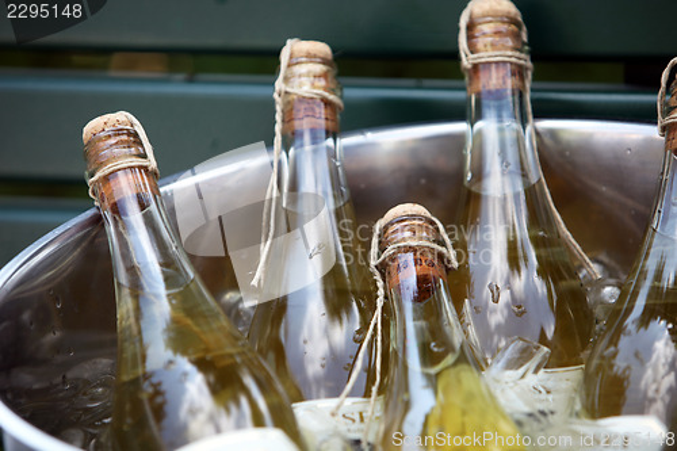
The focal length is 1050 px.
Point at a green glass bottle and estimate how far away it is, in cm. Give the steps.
Pixel: (317, 252)
Endpoints: (306, 41), (347, 436)
Size in the image = sqrt((347 - 306)**2 + (436 - 41)**2) = 397 px
Real size ~ 20.2 cm
Distance from the camera = focal length * real size / size in the image = 1050 * 20.2 / 397 = 53.4 cm
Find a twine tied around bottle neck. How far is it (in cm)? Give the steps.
Pixel: (276, 153)
Endpoints: (255, 286), (298, 39)
Size in the image = sqrt((298 - 255)**2 + (286 - 39)**2) = 251 px
Real size ~ 13.5 cm
Distance from the camera = focal length * real size / size in the image = 1050 * 13.5 / 251 = 56.5 cm
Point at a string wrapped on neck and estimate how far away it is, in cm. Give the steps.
Pixel: (378, 310)
Endpoints: (362, 443), (427, 216)
Size in the image = sqrt((427 - 362)**2 + (443 - 216)**2) = 236 px
Real size ~ 10.6 cm
Distance from the camera = focal length * real size / size in the image = 1050 * 10.6 / 236 = 47.2 cm
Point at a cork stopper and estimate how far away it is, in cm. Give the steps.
Pixel: (310, 88)
Endpoints: (309, 41), (312, 127)
Size in the image = sqrt((312 - 309)**2 + (127 - 41)**2) = 86 px
Real size ~ 4.3 cm
Distance from the camera = focal length * real size / size in the image = 1050 * 4.3 / 86 = 52.5 cm
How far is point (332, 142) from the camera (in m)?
0.55
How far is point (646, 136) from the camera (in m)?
0.58
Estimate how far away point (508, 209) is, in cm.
55.7
